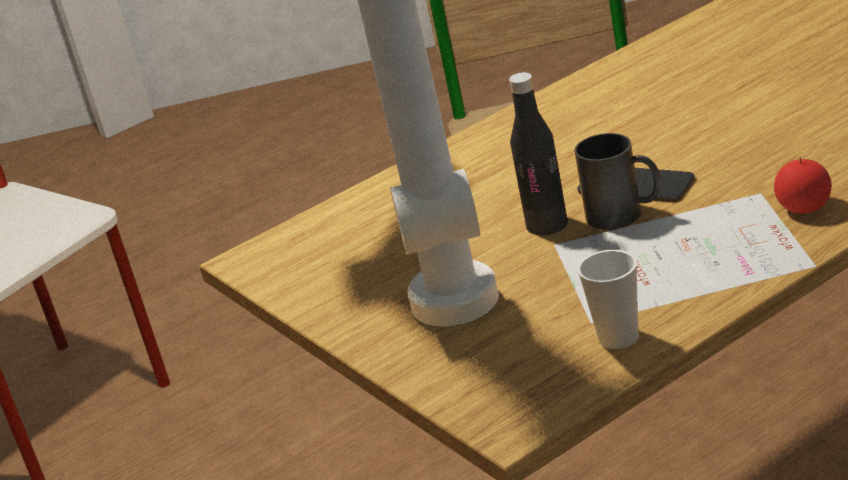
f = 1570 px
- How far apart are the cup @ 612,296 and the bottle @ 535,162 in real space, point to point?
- approx. 0.32 metres
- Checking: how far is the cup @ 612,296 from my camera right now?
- approx. 1.88 metres
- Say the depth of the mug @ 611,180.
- approx. 2.13 metres
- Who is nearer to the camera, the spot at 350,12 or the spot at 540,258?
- the spot at 540,258
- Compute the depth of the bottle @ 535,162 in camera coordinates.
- approx. 2.14 metres
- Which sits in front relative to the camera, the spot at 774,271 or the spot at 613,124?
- the spot at 774,271
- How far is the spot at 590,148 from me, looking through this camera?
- approx. 2.19 metres
